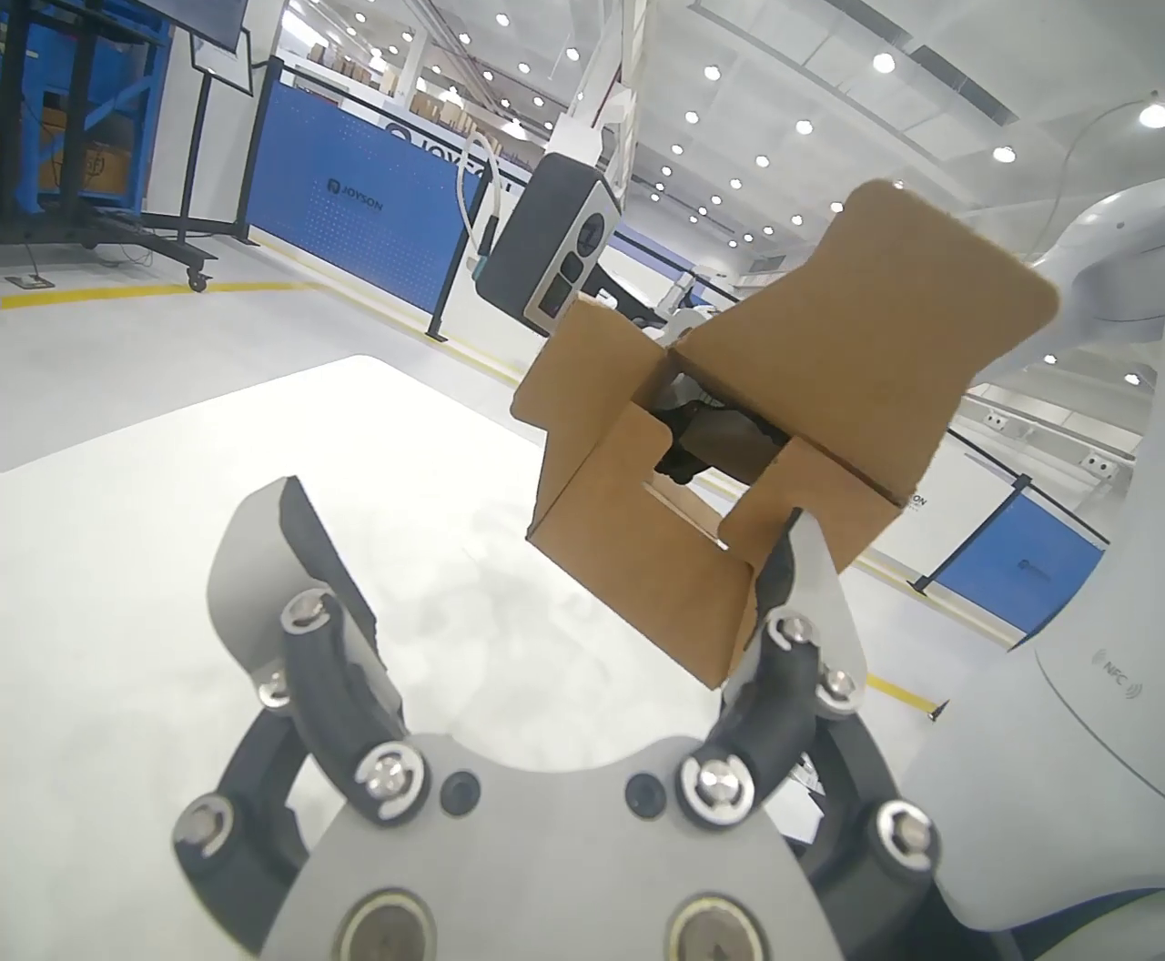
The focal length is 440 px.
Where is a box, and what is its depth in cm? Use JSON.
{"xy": [859, 355], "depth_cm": 9.0}
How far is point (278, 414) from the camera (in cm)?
44.9
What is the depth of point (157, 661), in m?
0.219
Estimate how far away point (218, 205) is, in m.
2.703
